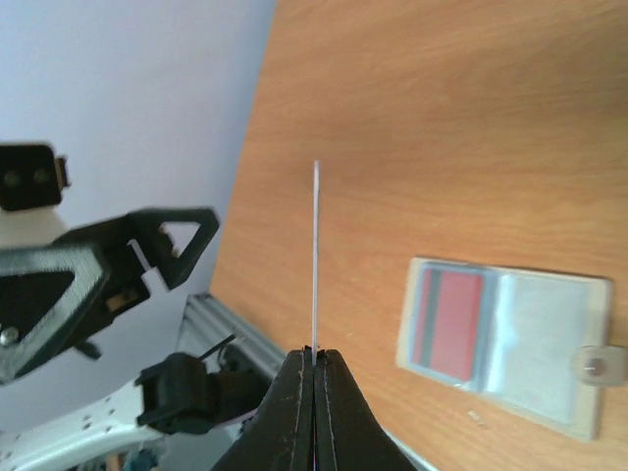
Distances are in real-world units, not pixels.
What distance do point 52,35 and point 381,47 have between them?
1.657ft

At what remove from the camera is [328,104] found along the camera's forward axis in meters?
0.528

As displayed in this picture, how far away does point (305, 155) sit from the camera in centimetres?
54.9

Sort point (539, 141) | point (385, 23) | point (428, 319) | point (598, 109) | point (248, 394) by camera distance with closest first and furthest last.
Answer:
point (598, 109)
point (539, 141)
point (428, 319)
point (385, 23)
point (248, 394)

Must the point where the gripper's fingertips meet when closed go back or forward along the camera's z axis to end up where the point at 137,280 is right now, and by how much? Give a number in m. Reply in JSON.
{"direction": "forward", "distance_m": 0.195}

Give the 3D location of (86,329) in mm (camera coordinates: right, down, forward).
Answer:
(-135, 58, 230)

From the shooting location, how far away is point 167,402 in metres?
0.434

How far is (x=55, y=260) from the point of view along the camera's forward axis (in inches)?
7.02

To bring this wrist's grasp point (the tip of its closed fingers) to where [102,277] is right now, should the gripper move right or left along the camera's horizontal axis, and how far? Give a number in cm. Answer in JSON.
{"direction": "left", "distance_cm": 9.7}

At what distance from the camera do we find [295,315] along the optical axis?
50.7 cm

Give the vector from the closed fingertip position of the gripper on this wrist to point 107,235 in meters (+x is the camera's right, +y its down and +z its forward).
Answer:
(-0.144, -0.031, 0.174)

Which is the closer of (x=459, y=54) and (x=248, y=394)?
(x=459, y=54)

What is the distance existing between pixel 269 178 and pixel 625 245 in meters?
0.472

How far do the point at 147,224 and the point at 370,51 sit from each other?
1.144 feet

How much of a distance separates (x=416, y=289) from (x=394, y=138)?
0.166 m

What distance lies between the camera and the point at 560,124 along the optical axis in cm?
28.7

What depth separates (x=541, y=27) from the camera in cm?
31.0

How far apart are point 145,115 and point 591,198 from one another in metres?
0.668

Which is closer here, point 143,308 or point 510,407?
point 510,407

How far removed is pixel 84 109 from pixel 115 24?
150 mm

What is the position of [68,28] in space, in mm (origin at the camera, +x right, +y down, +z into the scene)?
(-380, -318, 596)

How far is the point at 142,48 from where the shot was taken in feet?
2.167

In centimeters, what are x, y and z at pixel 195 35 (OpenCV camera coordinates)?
(-21.3, -36.3, 70.6)

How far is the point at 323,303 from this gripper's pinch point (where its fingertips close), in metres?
0.376

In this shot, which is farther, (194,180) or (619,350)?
(194,180)

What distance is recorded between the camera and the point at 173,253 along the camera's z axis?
291 millimetres

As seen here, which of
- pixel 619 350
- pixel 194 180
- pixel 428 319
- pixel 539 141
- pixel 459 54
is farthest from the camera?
pixel 194 180
